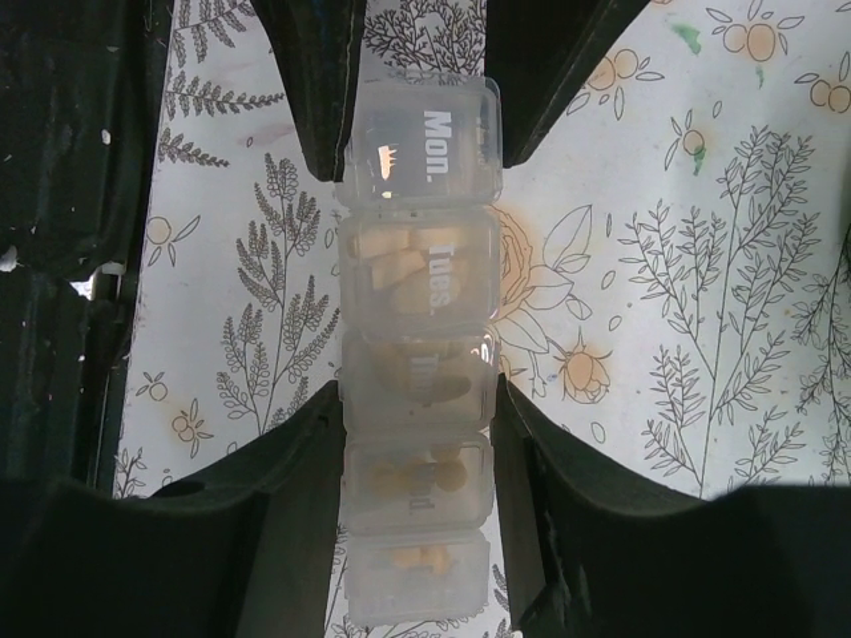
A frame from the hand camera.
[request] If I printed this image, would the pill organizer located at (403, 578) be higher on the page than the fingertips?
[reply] No.
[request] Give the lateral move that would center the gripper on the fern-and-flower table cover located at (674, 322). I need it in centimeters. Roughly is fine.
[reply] 9 cm to the right to line up with the fern-and-flower table cover located at (674, 322).
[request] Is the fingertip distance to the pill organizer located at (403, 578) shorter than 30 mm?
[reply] No.
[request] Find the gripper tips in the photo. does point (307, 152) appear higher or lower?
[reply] In the photo, point (307, 152) appears higher than the gripper tips.
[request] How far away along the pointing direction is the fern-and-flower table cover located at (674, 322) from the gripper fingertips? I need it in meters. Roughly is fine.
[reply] Still 0.04 m.
